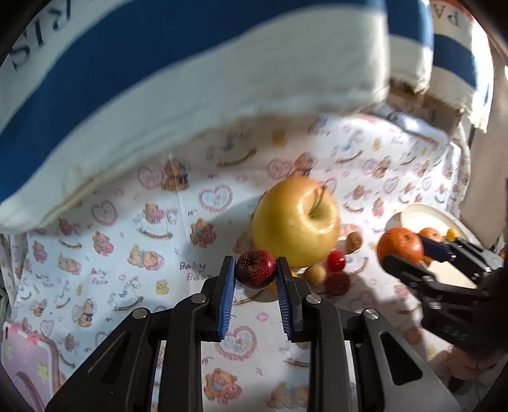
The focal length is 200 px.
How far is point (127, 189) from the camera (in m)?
0.17
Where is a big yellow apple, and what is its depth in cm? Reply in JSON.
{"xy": [297, 218], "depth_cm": 16.0}
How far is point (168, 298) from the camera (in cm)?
17.0
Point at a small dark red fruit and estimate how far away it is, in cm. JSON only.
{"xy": [254, 271], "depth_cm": 10.8}
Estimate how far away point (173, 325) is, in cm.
6.0
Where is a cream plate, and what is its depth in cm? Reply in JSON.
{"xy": [418, 216], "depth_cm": 25.1}
